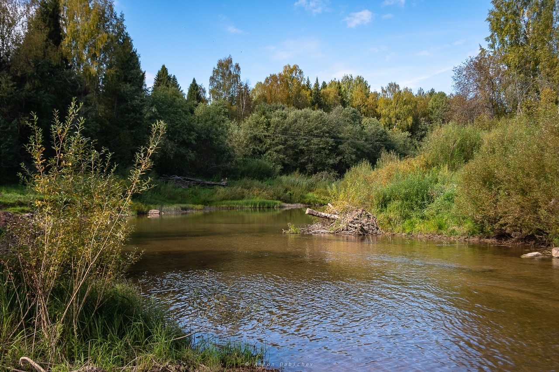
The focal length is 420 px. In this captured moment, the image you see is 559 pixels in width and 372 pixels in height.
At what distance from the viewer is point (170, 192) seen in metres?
38.8

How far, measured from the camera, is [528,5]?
102ft

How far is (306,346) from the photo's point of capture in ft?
19.4

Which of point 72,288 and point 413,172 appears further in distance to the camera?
point 413,172

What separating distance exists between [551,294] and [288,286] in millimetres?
5434

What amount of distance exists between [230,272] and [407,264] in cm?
501

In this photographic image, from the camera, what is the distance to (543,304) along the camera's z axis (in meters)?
7.83

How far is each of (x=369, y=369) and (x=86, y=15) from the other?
3960 centimetres

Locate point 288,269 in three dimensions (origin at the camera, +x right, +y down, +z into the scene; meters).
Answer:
(0.24, 2.26, 11.30)

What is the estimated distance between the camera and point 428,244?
616 inches

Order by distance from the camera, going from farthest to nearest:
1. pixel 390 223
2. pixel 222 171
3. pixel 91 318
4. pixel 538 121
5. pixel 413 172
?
pixel 222 171 > pixel 413 172 > pixel 390 223 > pixel 538 121 > pixel 91 318

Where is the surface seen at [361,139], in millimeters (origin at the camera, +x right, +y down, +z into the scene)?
(12395, -6970, 62688)

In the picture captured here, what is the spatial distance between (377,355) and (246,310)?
2267mm

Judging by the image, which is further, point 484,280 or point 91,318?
point 484,280

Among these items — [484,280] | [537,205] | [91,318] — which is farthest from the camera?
[537,205]

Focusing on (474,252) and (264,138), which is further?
(264,138)

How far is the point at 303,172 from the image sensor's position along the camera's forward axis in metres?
58.8

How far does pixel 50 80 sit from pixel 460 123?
99.6ft

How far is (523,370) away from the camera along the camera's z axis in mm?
5141

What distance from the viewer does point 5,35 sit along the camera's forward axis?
30.0 metres

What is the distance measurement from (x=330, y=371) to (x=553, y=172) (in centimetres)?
1090

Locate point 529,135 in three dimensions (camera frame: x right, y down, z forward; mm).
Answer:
(8965, -1817, 14930)

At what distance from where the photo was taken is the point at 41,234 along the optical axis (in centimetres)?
551
